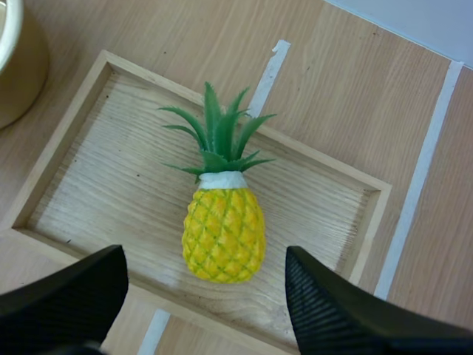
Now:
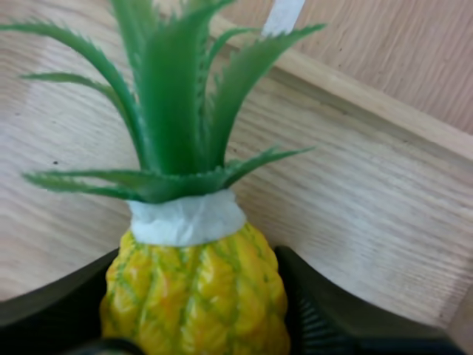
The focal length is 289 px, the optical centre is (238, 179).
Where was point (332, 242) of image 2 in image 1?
[284, 217]
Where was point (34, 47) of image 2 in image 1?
[132, 118]
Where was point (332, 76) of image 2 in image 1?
[278, 135]
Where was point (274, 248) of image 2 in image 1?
hidden
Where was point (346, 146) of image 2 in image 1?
[288, 168]
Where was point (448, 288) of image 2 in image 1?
[343, 240]
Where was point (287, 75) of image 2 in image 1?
[258, 134]
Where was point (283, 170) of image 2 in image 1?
[257, 179]
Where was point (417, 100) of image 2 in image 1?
[321, 147]
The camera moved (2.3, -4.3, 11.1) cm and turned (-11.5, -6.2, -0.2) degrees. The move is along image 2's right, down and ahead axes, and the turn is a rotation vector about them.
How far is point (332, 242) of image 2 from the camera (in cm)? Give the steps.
Match in image 1: (284, 217)
Lens distortion: small
Without the rotation = (284, 217) rotated by (11.5, 6.2, 0.2) degrees = (316, 159)
Shift in y = 159 - 242 = -83 px
Pixels from centre = 159 - 179 = -20 px
Depth = (focal length * move down - pixels from centre * move ahead) / shift = (289 * (-4.3) - (-20) * 11.1) / (-83) = (-1242.7 - (-222)) / (-83) = -1020.7 / (-83) = 12.3 cm
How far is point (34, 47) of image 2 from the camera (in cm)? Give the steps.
Match in image 1: (132, 118)
Lens distortion: small
Without the rotation = (132, 118) rotated by (11.5, 6.2, 0.2) degrees = (161, 57)
Shift in x = 161 - 34 = 127 px
Pixels from centre = 161 - 238 = -77 px
Depth = (focal length * move right - pixels from centre * move ahead) / shift = (289 * 2.3 - (-77) * 11.1) / 127 = (664.7 - (-854.7)) / 127 = 1519.4 / 127 = 12.0 cm
